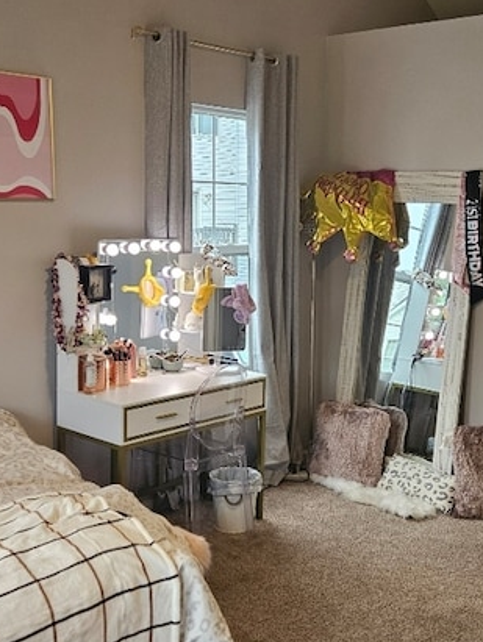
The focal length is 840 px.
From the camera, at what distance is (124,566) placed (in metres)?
2.08

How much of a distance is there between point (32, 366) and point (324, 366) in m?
1.75

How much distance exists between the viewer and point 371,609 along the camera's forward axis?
298 cm

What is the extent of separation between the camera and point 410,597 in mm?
3067

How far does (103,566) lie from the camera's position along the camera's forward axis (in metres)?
2.05

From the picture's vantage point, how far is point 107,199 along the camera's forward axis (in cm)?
365

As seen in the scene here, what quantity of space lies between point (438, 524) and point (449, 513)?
14 cm

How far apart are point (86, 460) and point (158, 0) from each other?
79.2 inches

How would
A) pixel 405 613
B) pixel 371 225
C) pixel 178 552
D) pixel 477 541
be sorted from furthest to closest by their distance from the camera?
pixel 371 225
pixel 477 541
pixel 405 613
pixel 178 552

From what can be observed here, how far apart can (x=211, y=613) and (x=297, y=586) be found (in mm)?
1082

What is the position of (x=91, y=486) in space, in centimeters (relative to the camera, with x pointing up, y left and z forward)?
(-53, 47, 275)

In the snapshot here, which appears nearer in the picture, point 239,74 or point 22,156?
point 22,156

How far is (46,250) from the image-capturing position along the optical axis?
3480 mm

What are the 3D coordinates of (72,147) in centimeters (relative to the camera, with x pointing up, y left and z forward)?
(70, 68, 352)

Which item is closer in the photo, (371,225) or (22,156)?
(22,156)

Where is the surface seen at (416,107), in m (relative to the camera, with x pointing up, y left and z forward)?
(1.08, -0.88, 4.19)

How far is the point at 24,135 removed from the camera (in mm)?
3338

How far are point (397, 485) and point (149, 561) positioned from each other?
2246mm

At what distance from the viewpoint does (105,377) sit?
348 centimetres

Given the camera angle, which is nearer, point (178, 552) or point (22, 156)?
point (178, 552)

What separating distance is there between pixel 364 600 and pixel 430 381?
5.04 feet

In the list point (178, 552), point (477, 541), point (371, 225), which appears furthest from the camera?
point (371, 225)

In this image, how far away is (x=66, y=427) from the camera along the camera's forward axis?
3.52 m
